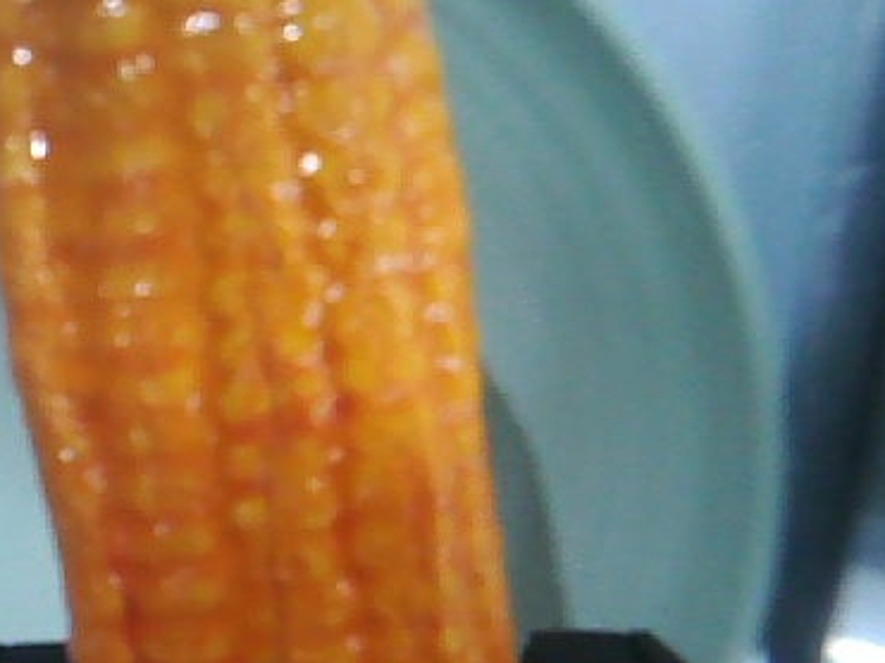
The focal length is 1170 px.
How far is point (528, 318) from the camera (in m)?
0.185
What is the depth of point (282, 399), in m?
0.083
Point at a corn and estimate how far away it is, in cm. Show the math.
Location: (227, 208)
Edge pixels: (40, 456), (481, 407)
Apparent size = √((481 − 40)² + (456 − 407)²) = 444 px
True size ≈ 3.3 cm
Distance = focal length × true size / apparent size = 1170 × 3.3 / 444 = 8.7 cm
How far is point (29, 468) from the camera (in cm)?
20.7
